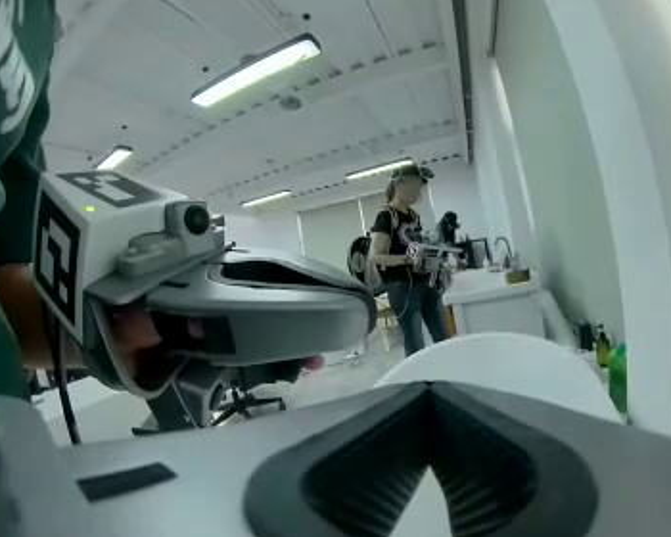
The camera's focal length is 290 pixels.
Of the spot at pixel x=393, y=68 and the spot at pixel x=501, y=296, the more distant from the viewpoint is the spot at pixel x=393, y=68.
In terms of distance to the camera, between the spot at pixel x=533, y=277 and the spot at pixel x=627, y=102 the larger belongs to the spot at pixel x=533, y=277.
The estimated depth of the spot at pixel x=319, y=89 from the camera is 238 centimetres.
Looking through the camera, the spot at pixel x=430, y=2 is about 143 centimetres away.
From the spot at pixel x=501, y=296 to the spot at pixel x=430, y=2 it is 197 centimetres.
